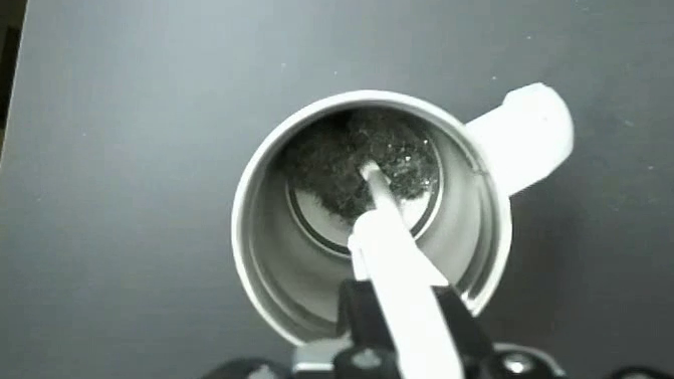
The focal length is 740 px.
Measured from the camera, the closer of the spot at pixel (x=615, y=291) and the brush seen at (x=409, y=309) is the brush seen at (x=409, y=309).
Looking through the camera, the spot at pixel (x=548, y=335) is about 0.462 metres away.
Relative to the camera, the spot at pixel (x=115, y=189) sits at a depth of 0.462 metres.
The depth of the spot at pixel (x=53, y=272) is 0.468 metres.
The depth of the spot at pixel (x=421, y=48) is 0.450 metres.
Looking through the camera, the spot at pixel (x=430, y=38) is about 0.450 metres away.
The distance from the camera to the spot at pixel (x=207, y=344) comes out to 0.468 metres.
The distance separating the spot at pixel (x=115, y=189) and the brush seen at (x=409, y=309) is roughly 0.348 metres.
